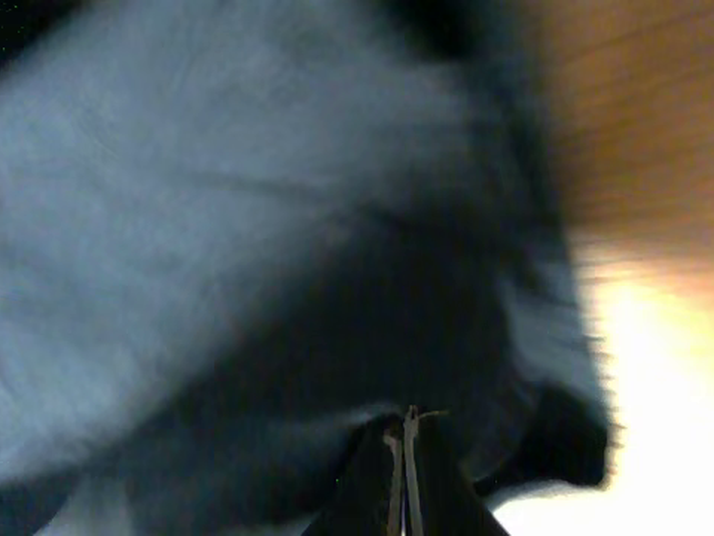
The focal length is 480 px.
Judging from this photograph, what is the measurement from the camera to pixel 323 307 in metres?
0.156

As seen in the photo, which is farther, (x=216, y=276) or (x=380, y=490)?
(x=216, y=276)

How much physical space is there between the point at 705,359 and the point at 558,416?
0.041 metres

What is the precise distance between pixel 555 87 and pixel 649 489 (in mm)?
110

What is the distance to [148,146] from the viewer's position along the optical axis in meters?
0.167

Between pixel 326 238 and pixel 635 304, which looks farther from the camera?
pixel 326 238

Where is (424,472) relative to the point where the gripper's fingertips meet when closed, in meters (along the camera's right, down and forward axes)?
(0.001, -0.005, -0.026)

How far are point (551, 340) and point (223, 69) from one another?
120mm

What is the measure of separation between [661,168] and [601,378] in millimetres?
56

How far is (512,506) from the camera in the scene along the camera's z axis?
0.148 m

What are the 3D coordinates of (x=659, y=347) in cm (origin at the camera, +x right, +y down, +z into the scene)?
(7.5, 2.0, 11.2)

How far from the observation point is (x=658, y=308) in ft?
0.360

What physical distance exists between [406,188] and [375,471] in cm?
8.1

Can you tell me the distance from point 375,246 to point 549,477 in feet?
0.282

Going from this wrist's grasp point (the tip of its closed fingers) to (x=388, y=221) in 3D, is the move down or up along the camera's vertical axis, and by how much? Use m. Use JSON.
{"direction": "up", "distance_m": 0.048}

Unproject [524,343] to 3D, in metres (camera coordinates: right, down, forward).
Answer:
(0.046, 0.021, 0.130)

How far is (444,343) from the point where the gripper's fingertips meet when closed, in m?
0.050

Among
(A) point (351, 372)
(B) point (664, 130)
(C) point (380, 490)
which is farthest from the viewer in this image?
(A) point (351, 372)

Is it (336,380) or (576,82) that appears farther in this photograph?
(336,380)

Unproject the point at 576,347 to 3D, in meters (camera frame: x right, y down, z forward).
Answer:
(0.058, 0.021, 0.123)

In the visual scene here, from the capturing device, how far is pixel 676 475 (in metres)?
0.121

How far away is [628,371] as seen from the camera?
0.387 feet

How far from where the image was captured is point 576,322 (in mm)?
121

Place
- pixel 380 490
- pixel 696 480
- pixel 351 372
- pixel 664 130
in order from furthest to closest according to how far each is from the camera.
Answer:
pixel 351 372 > pixel 696 480 > pixel 664 130 > pixel 380 490

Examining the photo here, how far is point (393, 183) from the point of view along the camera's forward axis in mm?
132

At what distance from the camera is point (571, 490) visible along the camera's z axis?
5.38 inches

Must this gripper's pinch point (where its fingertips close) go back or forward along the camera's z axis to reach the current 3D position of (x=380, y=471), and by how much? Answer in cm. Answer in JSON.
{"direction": "back", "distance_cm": 2.6}
